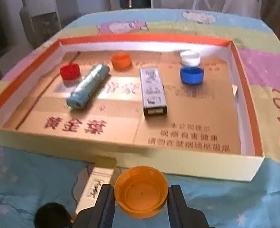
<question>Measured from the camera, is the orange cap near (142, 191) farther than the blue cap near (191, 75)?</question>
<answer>no</answer>
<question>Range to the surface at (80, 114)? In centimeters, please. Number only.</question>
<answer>24.8</answer>
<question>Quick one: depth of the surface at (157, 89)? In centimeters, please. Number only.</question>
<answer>24.7</answer>
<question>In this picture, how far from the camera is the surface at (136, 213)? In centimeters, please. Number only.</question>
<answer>11.4</answer>
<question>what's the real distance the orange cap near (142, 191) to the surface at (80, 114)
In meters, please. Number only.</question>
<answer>0.151</answer>
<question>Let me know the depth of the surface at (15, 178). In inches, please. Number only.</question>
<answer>7.4</answer>
